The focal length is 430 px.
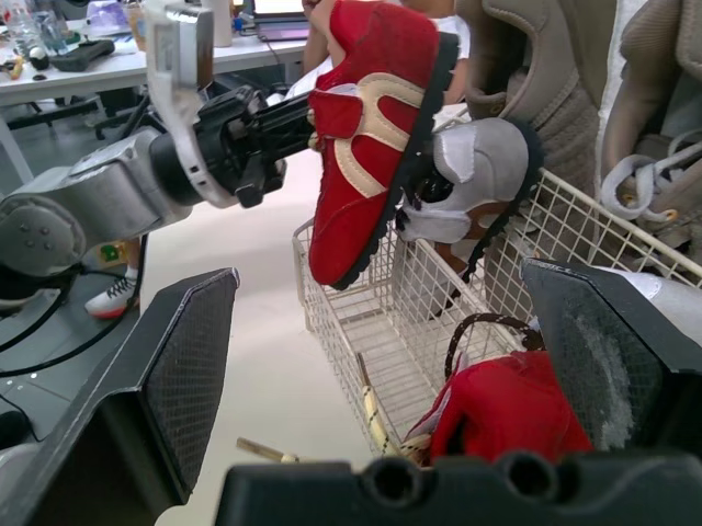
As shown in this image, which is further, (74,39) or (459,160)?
(74,39)

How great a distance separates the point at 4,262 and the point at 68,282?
44mm

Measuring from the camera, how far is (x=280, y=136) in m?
0.26

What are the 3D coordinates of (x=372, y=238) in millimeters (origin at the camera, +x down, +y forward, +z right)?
(-14, 232, 9)

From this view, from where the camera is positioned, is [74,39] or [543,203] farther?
[74,39]

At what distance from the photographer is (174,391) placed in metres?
0.07

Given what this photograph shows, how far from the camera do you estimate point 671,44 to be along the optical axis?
0.534 ft

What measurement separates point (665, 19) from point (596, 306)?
154 mm

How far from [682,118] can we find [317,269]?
0.590 feet

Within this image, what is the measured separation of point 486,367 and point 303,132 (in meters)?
0.18

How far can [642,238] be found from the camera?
7.24 inches

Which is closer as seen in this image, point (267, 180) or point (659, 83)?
point (659, 83)

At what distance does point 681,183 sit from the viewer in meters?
0.17

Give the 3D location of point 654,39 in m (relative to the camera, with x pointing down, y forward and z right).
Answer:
(-0.088, 0.165, 0.116)

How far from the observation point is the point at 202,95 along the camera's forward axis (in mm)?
255

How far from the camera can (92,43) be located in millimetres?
1113

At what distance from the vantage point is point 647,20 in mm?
166

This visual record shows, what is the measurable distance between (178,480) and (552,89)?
246mm

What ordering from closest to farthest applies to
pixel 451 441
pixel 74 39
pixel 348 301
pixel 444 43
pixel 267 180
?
pixel 451 441
pixel 444 43
pixel 267 180
pixel 348 301
pixel 74 39

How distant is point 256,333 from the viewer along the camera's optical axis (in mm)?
405

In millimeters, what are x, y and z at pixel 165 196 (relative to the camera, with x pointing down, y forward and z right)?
(-45, 277, -124)

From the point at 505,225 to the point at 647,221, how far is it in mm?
82

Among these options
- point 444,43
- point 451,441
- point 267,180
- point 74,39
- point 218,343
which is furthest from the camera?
point 74,39
